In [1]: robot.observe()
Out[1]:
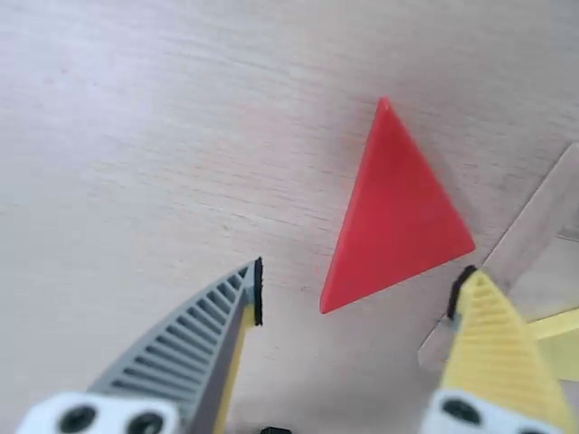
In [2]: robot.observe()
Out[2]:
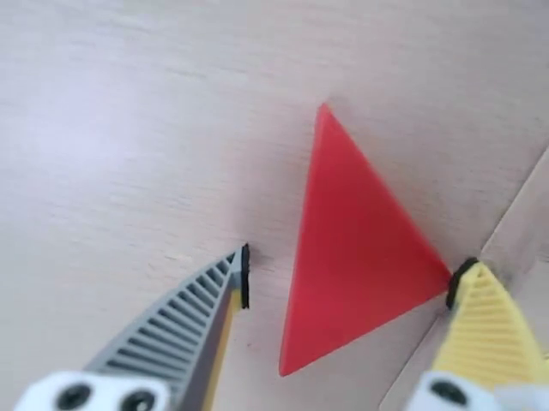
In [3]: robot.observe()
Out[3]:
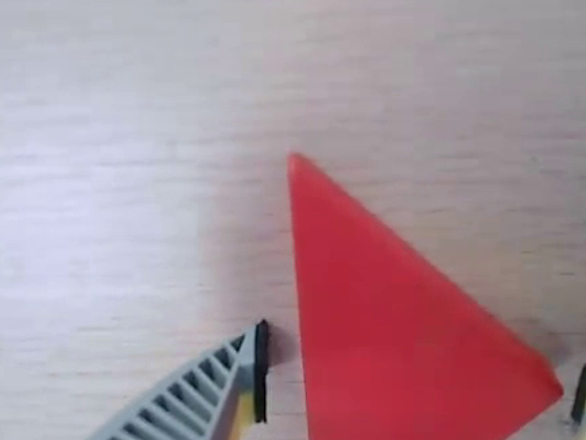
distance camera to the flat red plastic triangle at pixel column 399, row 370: 12cm
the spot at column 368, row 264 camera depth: 11cm
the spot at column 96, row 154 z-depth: 11cm
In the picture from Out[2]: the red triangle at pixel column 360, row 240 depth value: 12cm
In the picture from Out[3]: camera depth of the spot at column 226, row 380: 10cm
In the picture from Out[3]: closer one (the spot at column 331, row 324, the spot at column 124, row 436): the spot at column 124, row 436
